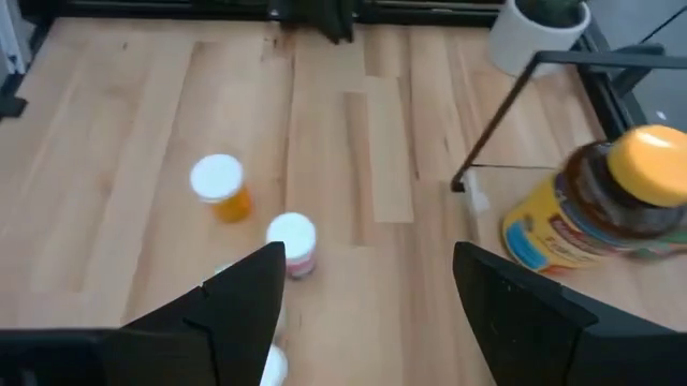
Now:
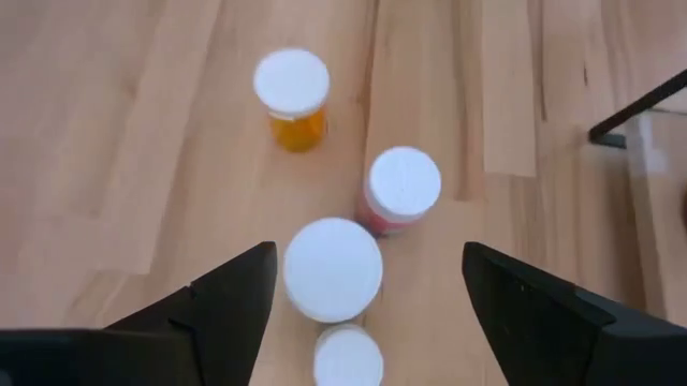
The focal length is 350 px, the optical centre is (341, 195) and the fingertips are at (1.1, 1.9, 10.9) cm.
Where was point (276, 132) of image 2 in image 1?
[213, 211]
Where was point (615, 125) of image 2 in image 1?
[460, 178]
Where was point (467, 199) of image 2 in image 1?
[361, 246]
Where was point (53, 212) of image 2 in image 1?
[42, 289]
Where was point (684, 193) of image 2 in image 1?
[501, 222]
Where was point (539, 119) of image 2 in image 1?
[413, 179]
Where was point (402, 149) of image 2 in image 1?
[293, 214]
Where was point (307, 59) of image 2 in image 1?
[226, 161]
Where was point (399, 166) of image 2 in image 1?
[295, 227]
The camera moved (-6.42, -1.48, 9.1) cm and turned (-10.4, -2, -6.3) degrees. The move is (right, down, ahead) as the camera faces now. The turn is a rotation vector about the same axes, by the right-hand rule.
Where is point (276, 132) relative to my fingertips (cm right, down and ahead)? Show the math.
In image 1: (213, 211)
Lens distortion: small
Corrected for the turn = (213, 211) rotated by (10.4, 2, 6.3) degrees = (228, 134)
Shift in x = 228 - 276 = -48 px
Pixels from centre = 228 - 341 = -113 px
Depth = (focal length × move right - pixels from centre × move ahead) / shift = (350 × (-6.42) - (-113) × 9.1) / (-48) = (-2247 - (-1028.3)) / (-48) = -1218.7 / (-48) = 25.4 cm
Right of the camera = (x - centre x) × depth / focal length = (276 - 341) × 25.4 / 350 = -4.7 cm
Down from the camera = (y - centre y) × depth / focal length = (132 - 195) × 25.4 / 350 = -4.6 cm
Offset = (right, down, depth) - fingertips = (-4.7, -4.6, 25.4) - (1.1, 1.9, 10.9) = (-5.8, -6.5, 14.5) cm
Would the fingertips close on that exact spot? no
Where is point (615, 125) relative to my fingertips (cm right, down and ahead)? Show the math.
In image 1: (460, 178)
Lens distortion: small
Corrected for the turn = (460, 178) rotated by (10.4, 2, 6.3) degrees = (481, 127)
Shift in x = 481 - 615 = -134 px
Pixels from centre = 481 - 341 = 140 px
Depth = (focal length × move right - pixels from centre × move ahead) / shift = (350 × (-6.42) - 140 × 9.1) / (-134) = (-2247 - 1274) / (-134) = -3521 / (-134) = 26.3 cm
Right of the camera ≈ 20.8 cm
Down from the camera ≈ -5.3 cm
Offset = (right, down, depth) - fingertips = (20.8, -5.3, 26.3) - (1.1, 1.9, 10.9) = (19.7, -7.2, 15.4) cm
Would the fingertips close on that exact spot? no
